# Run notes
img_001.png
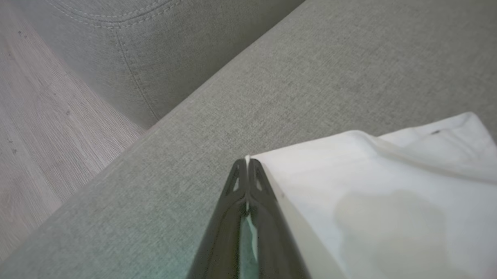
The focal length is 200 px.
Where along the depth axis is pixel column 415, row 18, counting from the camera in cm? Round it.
14
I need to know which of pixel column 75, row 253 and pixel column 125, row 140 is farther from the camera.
pixel column 125, row 140
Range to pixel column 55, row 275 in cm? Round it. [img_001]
10
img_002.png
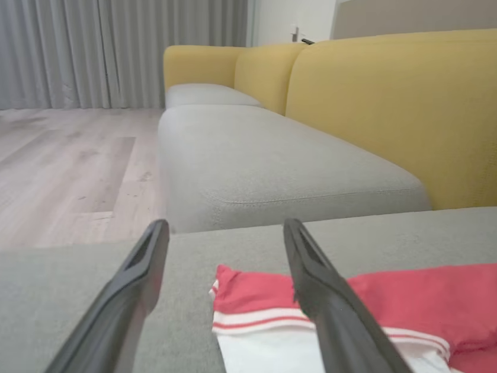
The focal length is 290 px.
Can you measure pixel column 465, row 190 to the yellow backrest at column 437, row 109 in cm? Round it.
20
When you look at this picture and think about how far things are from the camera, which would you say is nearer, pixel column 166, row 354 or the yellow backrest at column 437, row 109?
pixel column 166, row 354
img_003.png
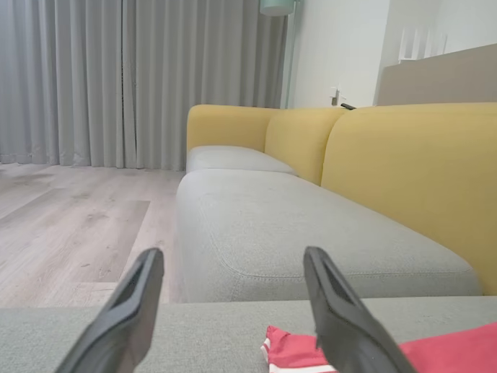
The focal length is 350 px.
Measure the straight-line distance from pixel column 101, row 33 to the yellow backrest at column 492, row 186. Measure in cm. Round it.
343
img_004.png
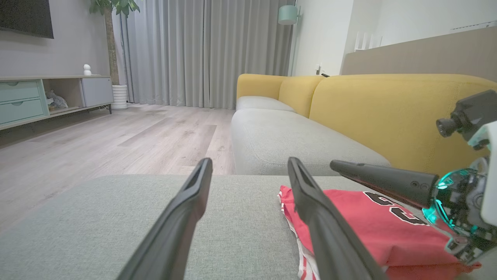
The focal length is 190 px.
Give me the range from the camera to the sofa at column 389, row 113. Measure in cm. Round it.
80
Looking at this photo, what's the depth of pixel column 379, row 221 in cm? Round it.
25
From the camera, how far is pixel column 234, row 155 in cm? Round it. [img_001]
11
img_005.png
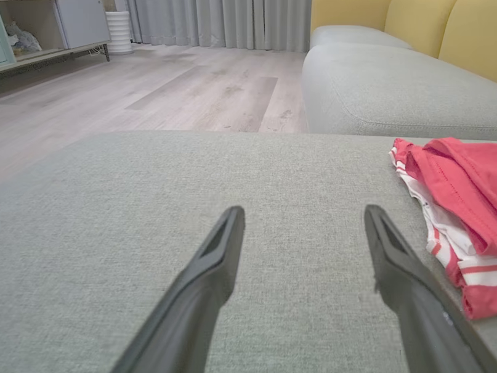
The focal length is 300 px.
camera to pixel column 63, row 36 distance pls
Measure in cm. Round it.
223
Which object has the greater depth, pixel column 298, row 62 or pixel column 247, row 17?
pixel column 247, row 17
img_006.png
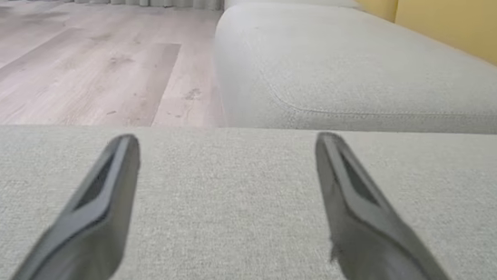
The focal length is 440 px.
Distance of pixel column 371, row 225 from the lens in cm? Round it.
8
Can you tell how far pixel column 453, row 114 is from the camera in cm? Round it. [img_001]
11
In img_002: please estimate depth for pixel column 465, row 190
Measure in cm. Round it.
68
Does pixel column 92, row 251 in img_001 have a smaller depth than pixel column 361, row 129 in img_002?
Yes
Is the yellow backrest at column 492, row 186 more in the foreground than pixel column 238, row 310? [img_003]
No
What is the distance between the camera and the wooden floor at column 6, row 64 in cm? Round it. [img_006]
185
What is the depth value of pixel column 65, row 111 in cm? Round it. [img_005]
165
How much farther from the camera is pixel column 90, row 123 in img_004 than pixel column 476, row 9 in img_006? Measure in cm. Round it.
87
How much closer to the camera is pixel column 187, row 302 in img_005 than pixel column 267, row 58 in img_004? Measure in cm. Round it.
333
